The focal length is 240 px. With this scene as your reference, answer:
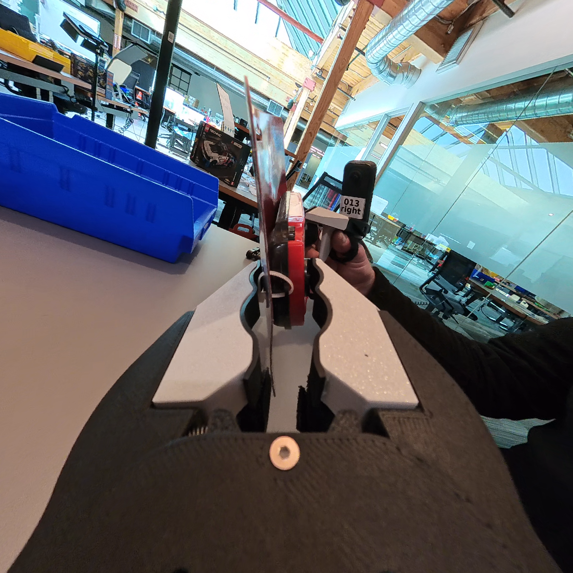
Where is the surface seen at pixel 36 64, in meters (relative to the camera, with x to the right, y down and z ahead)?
(-1.703, -1.514, 1.638)

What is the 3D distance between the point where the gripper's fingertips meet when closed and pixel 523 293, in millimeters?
3859

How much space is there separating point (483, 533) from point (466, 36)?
4659 millimetres

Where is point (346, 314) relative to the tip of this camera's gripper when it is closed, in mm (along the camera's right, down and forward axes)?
(23, 26, -60)

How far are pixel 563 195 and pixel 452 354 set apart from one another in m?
3.392

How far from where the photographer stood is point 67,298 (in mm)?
224

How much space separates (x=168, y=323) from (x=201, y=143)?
175.1 centimetres

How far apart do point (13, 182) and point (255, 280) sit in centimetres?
35.4

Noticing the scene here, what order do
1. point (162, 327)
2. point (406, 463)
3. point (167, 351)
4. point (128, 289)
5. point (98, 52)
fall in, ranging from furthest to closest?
point (98, 52) > point (128, 289) > point (162, 327) > point (167, 351) > point (406, 463)

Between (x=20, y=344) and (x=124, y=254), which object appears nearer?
(x=20, y=344)

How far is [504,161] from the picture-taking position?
9.770ft

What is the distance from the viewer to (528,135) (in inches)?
120.26

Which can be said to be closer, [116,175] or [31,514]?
[31,514]

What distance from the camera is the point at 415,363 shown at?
73mm

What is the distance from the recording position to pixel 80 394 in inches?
6.49

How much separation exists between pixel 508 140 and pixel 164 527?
4.502 meters

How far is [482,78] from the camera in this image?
252.1 centimetres

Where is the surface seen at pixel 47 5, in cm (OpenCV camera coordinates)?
(-387.7, -456.5, 390.6)

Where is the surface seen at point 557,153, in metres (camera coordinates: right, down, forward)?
(2.853, -1.402, 2.535)

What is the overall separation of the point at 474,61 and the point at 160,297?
162.85 inches

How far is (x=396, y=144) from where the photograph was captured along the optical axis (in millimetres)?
3679

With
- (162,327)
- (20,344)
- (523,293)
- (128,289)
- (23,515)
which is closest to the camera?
(23,515)

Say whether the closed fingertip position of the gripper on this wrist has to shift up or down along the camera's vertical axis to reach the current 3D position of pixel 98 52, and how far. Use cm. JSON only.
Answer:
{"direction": "up", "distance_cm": 194.8}

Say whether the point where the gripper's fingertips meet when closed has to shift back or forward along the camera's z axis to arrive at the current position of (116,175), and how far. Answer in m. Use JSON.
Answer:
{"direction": "forward", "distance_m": 0.122}

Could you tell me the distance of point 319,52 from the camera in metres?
4.329

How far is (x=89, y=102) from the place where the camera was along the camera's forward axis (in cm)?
224.5
